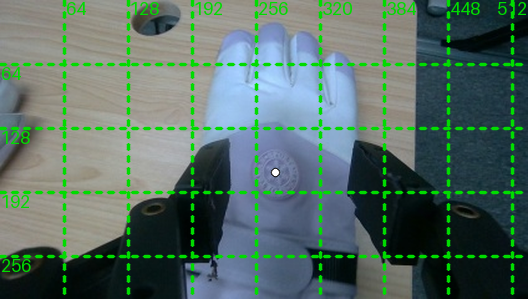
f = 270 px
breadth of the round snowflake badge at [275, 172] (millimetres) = 27
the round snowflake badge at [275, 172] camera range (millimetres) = 154
